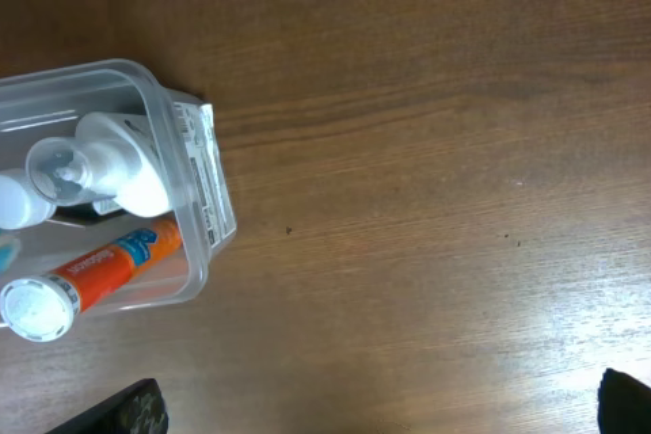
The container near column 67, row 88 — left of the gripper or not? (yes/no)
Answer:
Yes
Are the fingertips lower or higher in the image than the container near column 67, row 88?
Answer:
The fingertips are lower in the image.
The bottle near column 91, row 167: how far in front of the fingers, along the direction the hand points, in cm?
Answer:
12.6 cm or so.
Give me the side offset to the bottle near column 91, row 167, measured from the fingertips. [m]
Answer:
Maybe 0.127 m left.
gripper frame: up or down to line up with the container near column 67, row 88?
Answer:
Move up.
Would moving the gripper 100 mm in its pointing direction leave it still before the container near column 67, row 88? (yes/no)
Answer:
Yes
